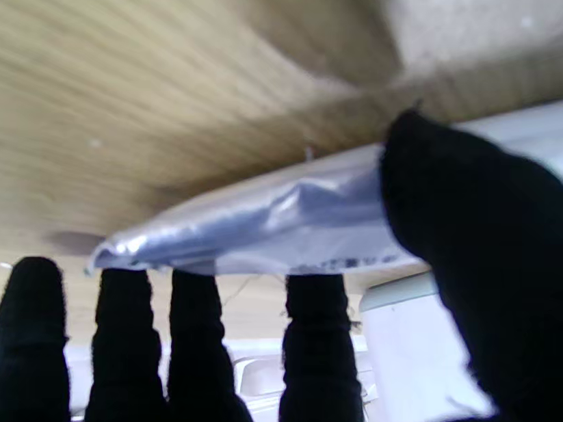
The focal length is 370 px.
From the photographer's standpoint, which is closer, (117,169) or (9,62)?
(9,62)

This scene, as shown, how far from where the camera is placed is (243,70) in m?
0.062

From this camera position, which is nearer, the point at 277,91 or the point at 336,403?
the point at 277,91

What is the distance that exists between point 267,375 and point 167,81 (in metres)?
0.642

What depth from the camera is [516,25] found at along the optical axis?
6.7 centimetres

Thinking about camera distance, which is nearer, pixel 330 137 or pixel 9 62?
pixel 9 62

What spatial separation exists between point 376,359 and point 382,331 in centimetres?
2.0

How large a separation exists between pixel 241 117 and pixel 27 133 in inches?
1.62

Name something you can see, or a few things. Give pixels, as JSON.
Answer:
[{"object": "tube", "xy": [265, 223]}]

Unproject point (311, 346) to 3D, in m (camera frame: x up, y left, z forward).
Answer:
(-0.047, -0.010, 0.133)

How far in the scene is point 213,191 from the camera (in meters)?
0.100

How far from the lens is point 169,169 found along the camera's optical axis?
3.42 inches

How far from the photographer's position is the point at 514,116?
3.78 inches

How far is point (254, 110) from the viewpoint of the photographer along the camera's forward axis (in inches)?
2.88

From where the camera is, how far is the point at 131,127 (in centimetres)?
6.9

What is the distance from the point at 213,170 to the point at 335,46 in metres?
0.042

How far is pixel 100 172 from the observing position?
81mm

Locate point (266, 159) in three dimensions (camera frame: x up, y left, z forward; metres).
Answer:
(0.012, 0.004, 0.091)
